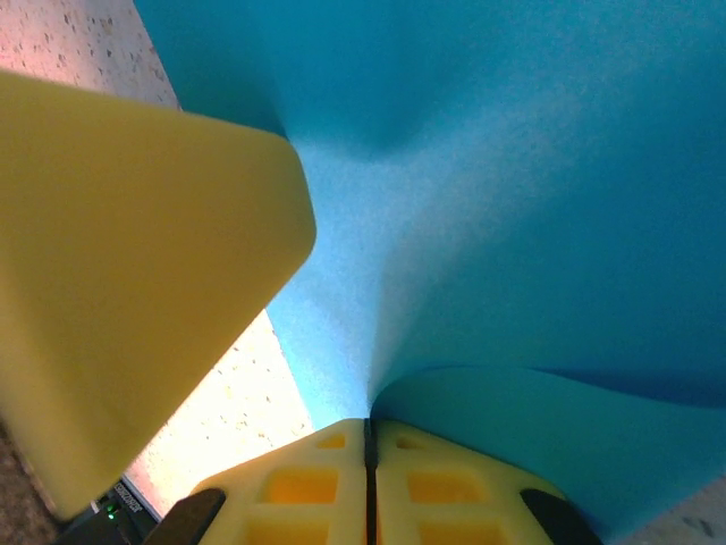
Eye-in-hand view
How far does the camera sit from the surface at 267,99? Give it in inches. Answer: 3.2
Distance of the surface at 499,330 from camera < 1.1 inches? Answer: nope
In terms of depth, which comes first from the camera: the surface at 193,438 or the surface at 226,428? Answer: surface at 226,428
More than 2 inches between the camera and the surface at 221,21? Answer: yep
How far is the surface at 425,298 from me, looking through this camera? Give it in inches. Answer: 2.8
